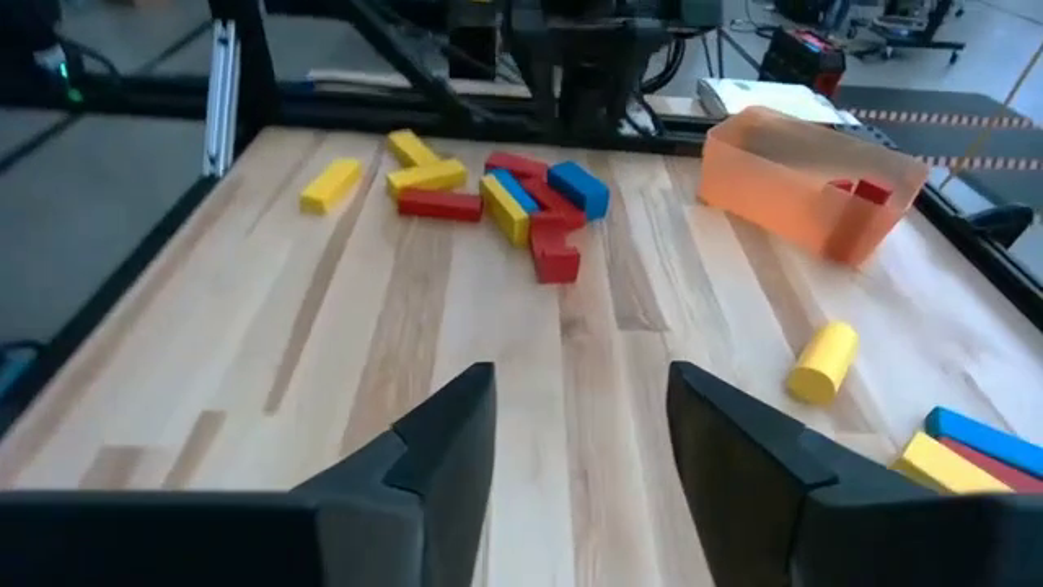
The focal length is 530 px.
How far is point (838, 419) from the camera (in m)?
0.351
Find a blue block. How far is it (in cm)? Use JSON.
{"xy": [571, 180], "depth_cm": 50.5}
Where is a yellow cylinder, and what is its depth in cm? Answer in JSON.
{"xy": [817, 375], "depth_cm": 34.6}
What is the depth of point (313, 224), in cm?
46.3
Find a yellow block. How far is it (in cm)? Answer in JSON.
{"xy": [328, 188], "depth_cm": 48.5}
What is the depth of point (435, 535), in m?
0.065
